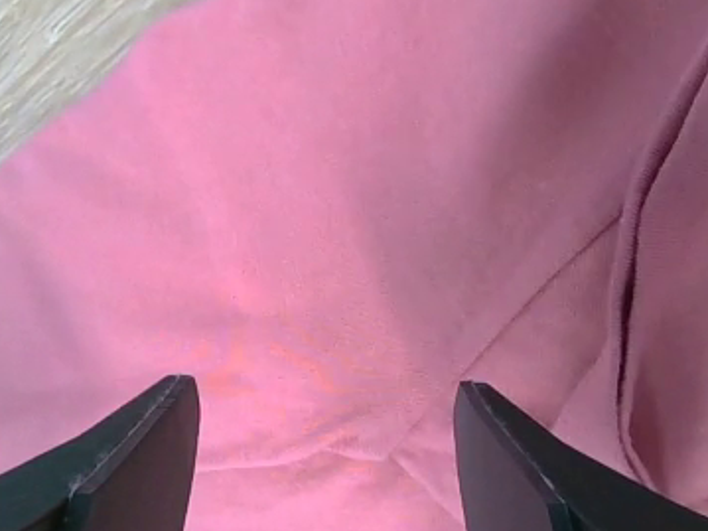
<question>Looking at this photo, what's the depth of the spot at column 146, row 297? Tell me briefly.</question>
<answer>Looks like 27.8 cm.</answer>
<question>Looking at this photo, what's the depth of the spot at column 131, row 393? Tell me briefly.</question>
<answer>Looks like 29.6 cm.</answer>
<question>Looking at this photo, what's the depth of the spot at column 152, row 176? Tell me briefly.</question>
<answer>Looks like 26.3 cm.</answer>
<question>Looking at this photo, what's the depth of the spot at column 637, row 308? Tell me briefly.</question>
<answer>Looks like 16.6 cm.</answer>
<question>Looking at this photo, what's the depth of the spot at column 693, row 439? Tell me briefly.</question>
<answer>Looks like 16.3 cm.</answer>
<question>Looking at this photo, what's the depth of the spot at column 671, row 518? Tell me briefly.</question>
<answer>Looks like 8.3 cm.</answer>
